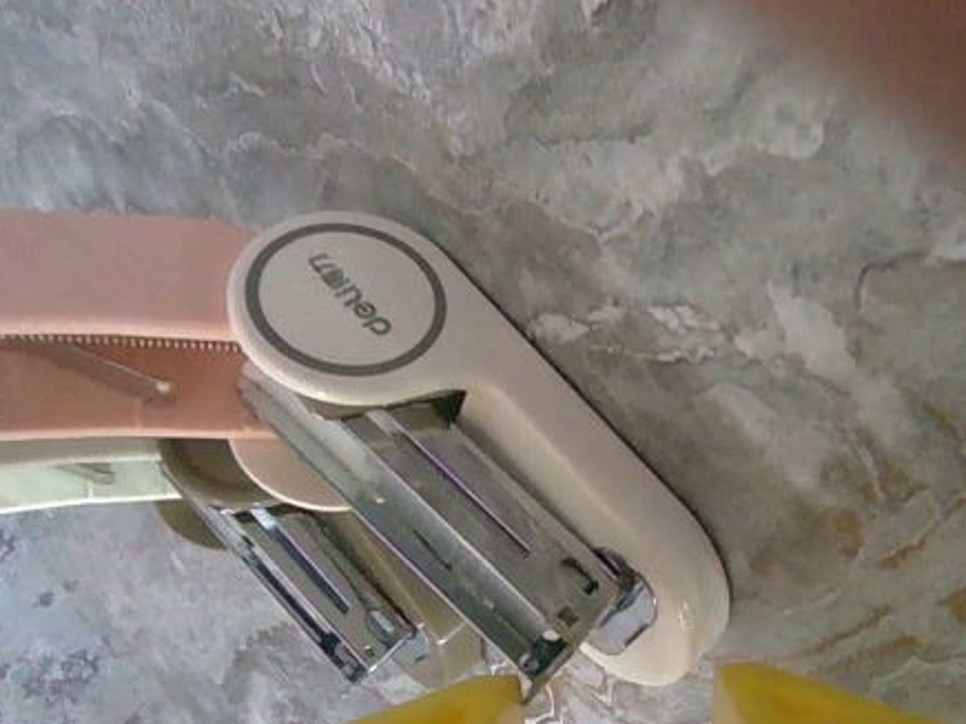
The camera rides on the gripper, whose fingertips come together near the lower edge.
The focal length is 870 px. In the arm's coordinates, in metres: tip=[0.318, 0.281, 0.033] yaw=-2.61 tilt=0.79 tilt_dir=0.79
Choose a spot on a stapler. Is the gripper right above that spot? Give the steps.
Stapler: pixel (453, 497)
Going straight down, the gripper lands at: (662, 671)
Gap right in the picture ≈ -0.022 m
Gap up in the picture ≈ 0.019 m
Picture right, in the arm's axes = (cos(yaw), sin(yaw)) = (cos(-2.61), sin(-2.61)) = (-0.862, -0.507)
Picture up, in the arm's axes = (-sin(yaw), cos(yaw)) = (0.507, -0.862)
Move = gap right * picture right + gap up * picture up = -0.022 * (-0.862, -0.507) + 0.019 * (0.507, -0.862) = (0.029, -0.005) m
New position = tip + move = (0.318, 0.281) + (0.029, -0.005) = (0.347, 0.276) m
Distance to move = sqrt(0.029^2 + (-0.005)^2) = 0.029 m
Lined up (within 0.02 m)? 0.029 >= 0.02, so no
